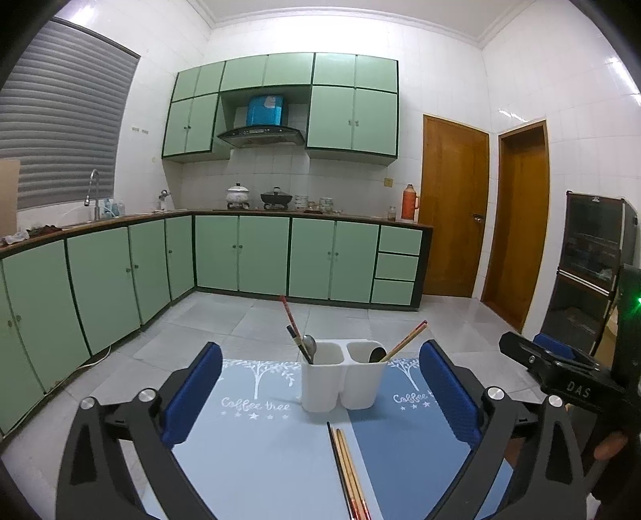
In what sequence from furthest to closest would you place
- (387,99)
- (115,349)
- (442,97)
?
(442,97) → (387,99) → (115,349)

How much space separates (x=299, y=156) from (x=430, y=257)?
1780mm

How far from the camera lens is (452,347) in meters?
1.560

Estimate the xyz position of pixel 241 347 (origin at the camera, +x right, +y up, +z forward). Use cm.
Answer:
(-49.3, -47.0, 144.3)

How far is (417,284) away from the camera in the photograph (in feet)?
6.781

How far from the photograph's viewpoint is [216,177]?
243.6 cm

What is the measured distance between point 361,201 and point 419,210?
64.3 centimetres

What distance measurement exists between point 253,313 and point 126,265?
1.062m

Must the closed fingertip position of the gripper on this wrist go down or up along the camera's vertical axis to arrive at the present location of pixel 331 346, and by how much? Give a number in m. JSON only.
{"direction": "down", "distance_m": 0.100}

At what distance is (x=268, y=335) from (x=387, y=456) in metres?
1.383

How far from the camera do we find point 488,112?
1.988 metres

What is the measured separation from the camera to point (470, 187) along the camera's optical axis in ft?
7.527

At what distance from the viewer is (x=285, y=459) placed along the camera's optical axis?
0.298 meters

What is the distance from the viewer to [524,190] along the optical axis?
1.854 meters

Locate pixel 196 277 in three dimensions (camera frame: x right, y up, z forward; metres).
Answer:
(-1.211, -0.046, 2.195)

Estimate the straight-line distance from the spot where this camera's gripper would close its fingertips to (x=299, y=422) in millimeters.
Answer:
344

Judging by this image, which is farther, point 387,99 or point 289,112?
point 289,112

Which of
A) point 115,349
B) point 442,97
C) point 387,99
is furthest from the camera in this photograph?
point 442,97

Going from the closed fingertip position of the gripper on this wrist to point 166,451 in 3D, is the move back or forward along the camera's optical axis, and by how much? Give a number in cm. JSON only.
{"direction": "back", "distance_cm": 8.8}

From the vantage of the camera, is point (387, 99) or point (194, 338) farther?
point (387, 99)

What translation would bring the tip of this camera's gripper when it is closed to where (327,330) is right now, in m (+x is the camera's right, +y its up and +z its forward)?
(0.053, -0.389, 1.624)

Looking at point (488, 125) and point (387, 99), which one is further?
point (488, 125)

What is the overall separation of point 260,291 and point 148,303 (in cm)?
101.5

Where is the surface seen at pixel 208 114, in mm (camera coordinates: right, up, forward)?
(-1083, 1541, 1848)

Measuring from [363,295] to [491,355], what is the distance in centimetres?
121.1

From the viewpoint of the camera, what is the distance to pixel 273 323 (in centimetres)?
178.7

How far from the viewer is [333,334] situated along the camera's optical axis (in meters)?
1.704
